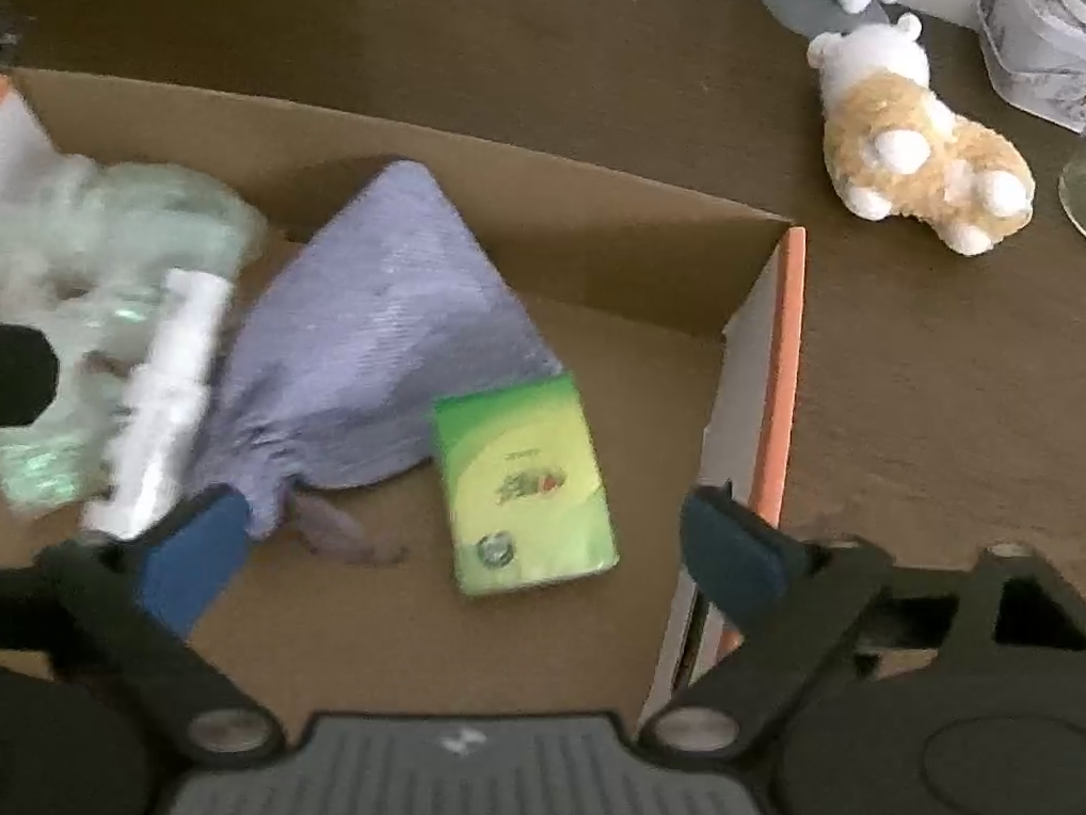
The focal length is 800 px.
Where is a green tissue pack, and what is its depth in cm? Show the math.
Pixel: (528, 505)
Edges: (502, 389), (541, 585)
Apparent size = sqrt((541 - 502)**2 + (585 - 389)**2) = 200 px
Real size ~ 6.6 cm
Distance = focal length * real size / apparent size = 800 * 6.6 / 200 = 26.4 cm
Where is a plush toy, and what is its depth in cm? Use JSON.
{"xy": [895, 148], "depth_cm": 29.2}
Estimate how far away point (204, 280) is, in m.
0.271
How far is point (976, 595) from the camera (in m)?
0.070
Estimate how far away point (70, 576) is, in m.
0.078
